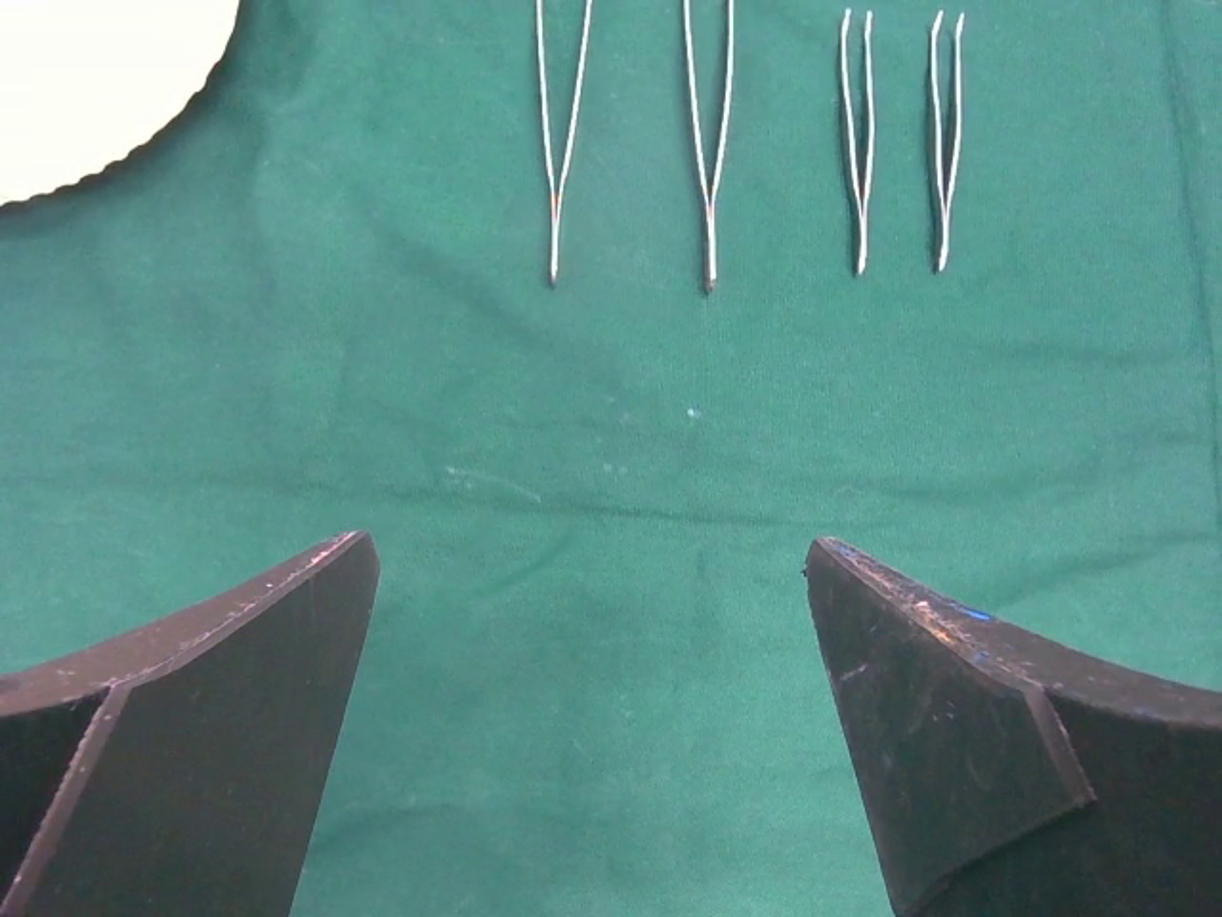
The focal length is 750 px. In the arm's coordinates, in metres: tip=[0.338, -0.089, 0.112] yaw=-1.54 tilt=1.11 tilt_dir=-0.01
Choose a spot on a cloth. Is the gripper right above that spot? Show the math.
Cloth: pixel (287, 333)
Spot straight below the gripper: (570, 586)
Error right in the picture: about -0.094 m
Error up in the picture: about 0.081 m
Picture right, in the arm's axes = (cos(yaw), sin(yaw)) = (cos(-1.54), sin(-1.54)) = (0.031, -1.000)
Picture up, in the arm's axes = (-sin(yaw), cos(yaw)) = (1.000, 0.031)
Move = error right * picture right + error up * picture up = -0.094 * (0.031, -1.000) + 0.081 * (1.000, 0.031) = (0.078, 0.097) m
Goal = tip + move = (0.338, -0.089) + (0.078, 0.097) = (0.416, 0.008) m
Distance to move = sqrt(0.078^2 + 0.097^2) = 0.124 m
Lined up (within 0.02 m)? 0.124 >= 0.02, so no
